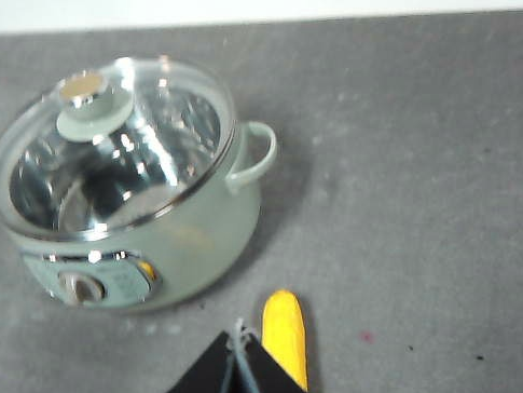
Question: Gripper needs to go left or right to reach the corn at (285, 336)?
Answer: Right

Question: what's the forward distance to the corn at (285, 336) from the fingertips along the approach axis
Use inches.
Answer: 10 inches

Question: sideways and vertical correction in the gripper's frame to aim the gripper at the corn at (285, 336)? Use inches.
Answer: Right: 1 inch; down: 6 inches

